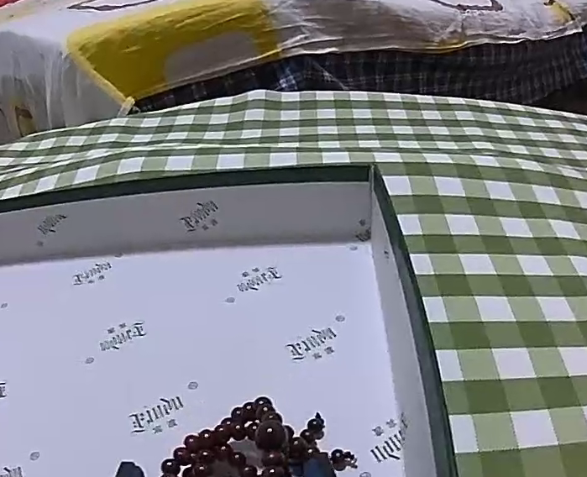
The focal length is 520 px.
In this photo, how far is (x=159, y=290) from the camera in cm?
20.7

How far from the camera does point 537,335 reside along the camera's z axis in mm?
180

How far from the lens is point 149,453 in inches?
5.62

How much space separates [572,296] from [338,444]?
127 mm

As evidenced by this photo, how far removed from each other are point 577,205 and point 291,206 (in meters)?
0.16

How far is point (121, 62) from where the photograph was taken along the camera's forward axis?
448 mm

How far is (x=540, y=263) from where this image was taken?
21.7cm

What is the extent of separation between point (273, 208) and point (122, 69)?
0.31 m

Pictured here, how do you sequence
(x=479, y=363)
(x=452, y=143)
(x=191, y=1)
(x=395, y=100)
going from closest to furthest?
1. (x=479, y=363)
2. (x=452, y=143)
3. (x=395, y=100)
4. (x=191, y=1)

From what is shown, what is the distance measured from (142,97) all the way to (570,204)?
37.7 cm

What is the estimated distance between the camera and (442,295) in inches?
7.88

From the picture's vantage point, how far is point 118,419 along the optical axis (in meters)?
0.15

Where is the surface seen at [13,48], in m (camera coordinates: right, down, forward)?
(-0.334, -0.259, 0.549)

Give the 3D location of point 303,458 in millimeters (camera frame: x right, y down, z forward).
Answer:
(4, 60, 132)

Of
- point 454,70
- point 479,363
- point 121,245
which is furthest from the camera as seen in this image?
point 454,70

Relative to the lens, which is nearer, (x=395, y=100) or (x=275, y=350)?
(x=275, y=350)

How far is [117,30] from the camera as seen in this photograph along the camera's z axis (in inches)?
17.54

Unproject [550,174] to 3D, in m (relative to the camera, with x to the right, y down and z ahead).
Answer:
(0.150, -0.044, 0.274)

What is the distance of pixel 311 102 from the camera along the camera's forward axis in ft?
1.38

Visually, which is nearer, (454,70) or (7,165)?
(7,165)

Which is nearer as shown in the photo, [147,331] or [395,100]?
[147,331]

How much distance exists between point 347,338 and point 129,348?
0.08 metres

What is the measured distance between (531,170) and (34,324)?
27.2cm
